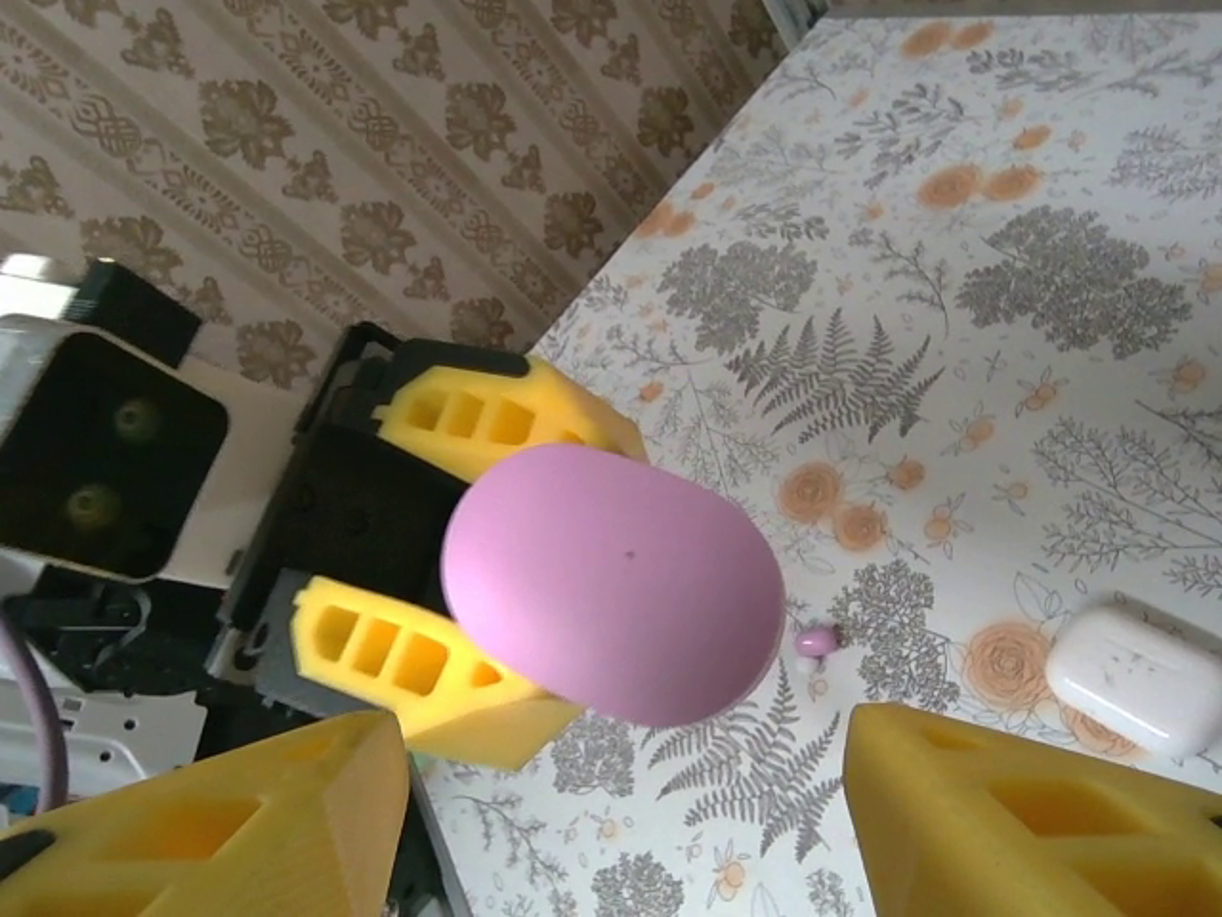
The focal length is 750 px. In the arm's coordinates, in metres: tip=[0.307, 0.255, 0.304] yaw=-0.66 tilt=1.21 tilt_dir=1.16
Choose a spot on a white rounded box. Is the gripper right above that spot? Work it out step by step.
White rounded box: pixel (1138, 671)
Going straight down, the gripper lands: below the picture
Gap right in the picture: about 0.065 m
Gap up in the picture: about 0.086 m
Picture right, in the arm's axes = (cos(yaw), sin(yaw)) = (cos(-0.66), sin(-0.66)) = (0.790, -0.613)
Picture up, in the arm's axes = (-sin(yaw), cos(yaw)) = (0.613, 0.790)
Move = gap right * picture right + gap up * picture up = 0.065 * (0.790, -0.613) + 0.086 * (0.613, 0.790) = (0.104, 0.028) m
New position = tip + move = (0.307, 0.255) + (0.104, 0.028) = (0.411, 0.283) m
Distance to move = sqrt(0.104^2 + 0.028^2) = 0.108 m
Lined up (within 0.02 m)? 0.108 >= 0.02, so no
